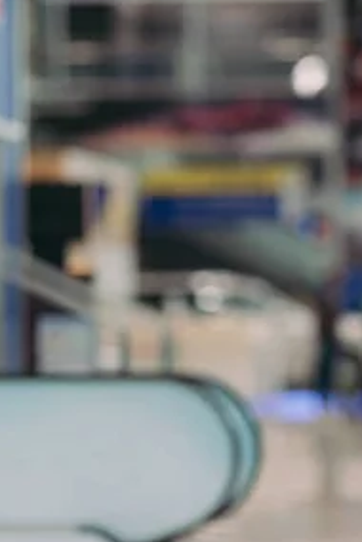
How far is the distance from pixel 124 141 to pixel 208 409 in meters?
31.1

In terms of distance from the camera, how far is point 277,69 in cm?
4240

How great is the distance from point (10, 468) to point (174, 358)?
113 inches

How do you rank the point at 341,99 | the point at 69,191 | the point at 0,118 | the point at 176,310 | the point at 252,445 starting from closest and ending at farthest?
the point at 252,445, the point at 0,118, the point at 69,191, the point at 176,310, the point at 341,99

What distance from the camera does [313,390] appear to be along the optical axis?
32074 mm

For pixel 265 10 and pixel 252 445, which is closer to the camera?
pixel 252 445

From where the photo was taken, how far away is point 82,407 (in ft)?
39.5

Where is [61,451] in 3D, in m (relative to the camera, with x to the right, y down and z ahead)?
(-0.52, 0.78, 12.03)

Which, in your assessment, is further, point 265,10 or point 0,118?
point 265,10

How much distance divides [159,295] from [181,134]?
773 cm

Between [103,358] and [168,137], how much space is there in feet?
92.7

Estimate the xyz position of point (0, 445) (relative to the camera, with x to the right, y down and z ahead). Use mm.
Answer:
(-785, 764, 12101)

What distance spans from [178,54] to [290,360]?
1095 cm

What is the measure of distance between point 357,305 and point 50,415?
86.6 feet

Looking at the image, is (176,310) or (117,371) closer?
(117,371)

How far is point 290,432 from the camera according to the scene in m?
23.8

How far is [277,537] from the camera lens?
13734mm

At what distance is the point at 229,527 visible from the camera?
14252 millimetres

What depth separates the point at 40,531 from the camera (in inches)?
469

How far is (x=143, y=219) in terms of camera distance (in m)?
41.2

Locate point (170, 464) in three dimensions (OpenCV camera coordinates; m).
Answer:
(-0.05, 0.84, 11.93)

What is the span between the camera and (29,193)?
2657 centimetres

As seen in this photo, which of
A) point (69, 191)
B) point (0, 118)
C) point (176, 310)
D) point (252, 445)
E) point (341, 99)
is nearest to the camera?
point (252, 445)
